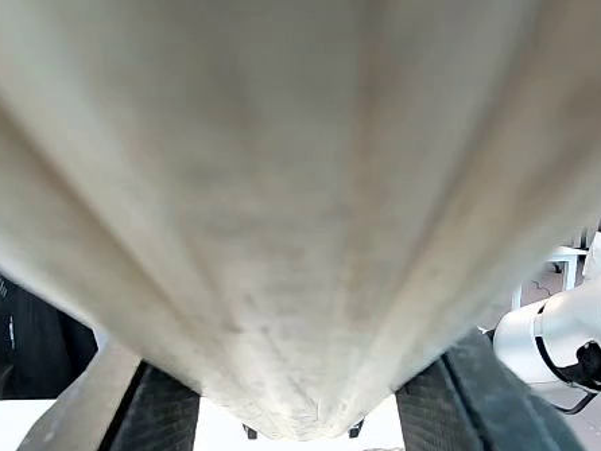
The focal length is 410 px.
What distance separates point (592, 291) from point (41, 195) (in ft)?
1.174

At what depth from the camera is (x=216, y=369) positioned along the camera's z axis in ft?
0.210

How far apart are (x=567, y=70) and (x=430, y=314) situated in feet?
0.107

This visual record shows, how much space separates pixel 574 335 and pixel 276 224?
34.8cm

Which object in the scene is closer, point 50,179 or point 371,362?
point 50,179

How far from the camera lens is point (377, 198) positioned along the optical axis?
0.136ft

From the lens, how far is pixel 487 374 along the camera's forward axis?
0.062 metres

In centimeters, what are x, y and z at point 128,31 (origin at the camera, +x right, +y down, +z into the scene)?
(-1.3, -1.4, 3.2)

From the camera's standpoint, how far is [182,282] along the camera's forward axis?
0.162ft

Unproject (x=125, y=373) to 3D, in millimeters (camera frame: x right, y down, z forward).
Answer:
(-28, 23, 61)

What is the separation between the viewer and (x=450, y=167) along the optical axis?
4.1 cm

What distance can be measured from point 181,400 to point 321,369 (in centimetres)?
2.8

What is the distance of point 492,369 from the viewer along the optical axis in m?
0.063

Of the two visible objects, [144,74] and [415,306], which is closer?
[144,74]

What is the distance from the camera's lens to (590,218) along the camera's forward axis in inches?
1.99

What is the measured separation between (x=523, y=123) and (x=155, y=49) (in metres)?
0.032

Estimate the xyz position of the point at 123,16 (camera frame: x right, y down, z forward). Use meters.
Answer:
(-0.013, -0.015, 0.032)

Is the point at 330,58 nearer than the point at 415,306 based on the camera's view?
Yes

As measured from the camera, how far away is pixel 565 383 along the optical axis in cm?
32.0

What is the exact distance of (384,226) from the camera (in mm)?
44
